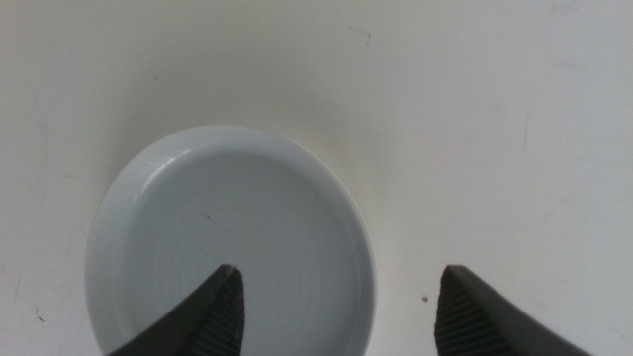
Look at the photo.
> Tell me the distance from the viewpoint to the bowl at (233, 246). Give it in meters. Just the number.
0.271
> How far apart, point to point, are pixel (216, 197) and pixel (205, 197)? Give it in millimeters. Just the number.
7
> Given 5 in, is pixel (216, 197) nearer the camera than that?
No.
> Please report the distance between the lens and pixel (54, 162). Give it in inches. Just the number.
12.3
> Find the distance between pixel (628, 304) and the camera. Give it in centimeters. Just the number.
23.1
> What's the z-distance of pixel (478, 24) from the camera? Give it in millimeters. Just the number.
259
